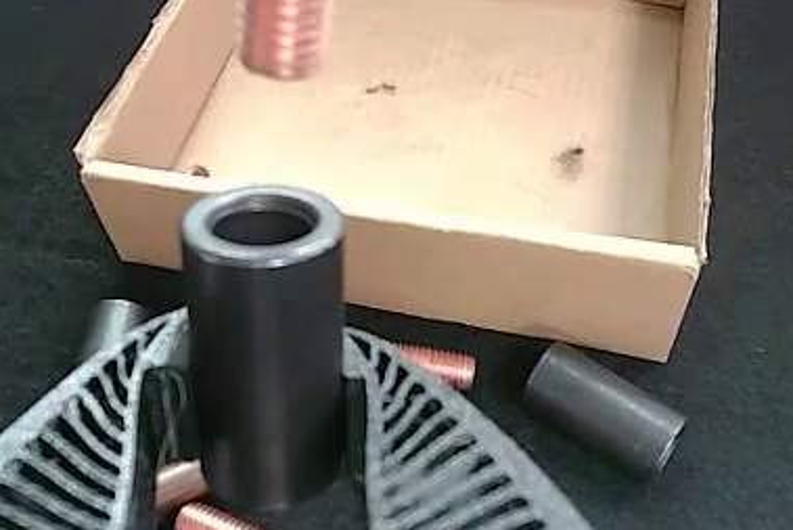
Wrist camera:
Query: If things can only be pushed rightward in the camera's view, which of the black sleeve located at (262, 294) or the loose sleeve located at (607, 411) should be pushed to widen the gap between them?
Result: the loose sleeve
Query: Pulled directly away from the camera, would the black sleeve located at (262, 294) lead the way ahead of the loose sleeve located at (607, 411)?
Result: no
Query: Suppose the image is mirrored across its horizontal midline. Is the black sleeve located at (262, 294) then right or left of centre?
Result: left
